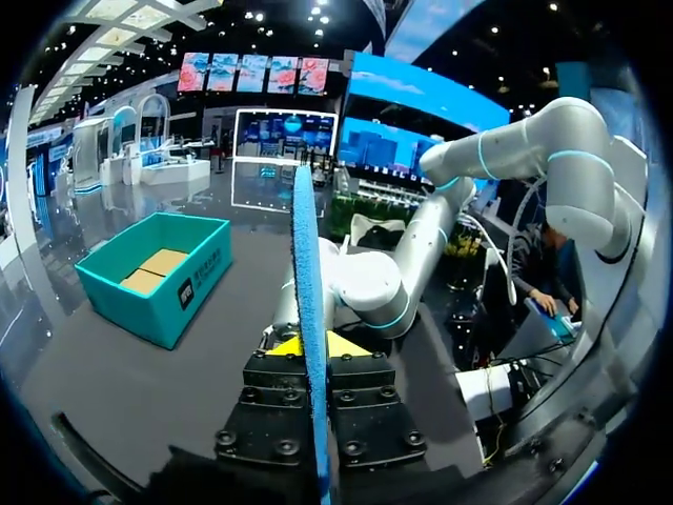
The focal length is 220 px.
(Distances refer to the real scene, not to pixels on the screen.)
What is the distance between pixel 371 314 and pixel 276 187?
502.2 cm

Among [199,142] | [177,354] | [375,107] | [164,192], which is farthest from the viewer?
[199,142]

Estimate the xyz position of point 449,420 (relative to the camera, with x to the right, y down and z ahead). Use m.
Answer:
(0.229, 0.320, 0.285)

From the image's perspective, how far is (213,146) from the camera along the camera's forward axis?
519.5 cm

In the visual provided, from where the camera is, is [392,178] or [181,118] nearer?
[392,178]

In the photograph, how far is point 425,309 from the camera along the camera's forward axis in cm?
59.0

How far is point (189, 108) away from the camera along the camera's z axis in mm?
4686

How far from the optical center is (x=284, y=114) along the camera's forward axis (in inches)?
202.86

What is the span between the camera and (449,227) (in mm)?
439

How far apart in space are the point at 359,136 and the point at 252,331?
2090mm

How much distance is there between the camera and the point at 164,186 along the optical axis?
12.518ft

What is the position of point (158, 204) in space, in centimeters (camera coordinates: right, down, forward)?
(-323.3, -89.4, 324.4)

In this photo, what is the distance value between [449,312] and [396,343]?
5.465 ft

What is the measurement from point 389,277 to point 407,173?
210.2 cm

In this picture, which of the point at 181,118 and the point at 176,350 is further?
the point at 181,118

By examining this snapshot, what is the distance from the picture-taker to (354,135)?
1.992 meters

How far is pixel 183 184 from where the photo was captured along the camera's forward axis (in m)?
3.973

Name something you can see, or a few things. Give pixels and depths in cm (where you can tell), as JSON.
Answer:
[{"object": "teal shoebox", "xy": [158, 305], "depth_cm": 29.4}, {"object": "blue insole", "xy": [305, 242]}]
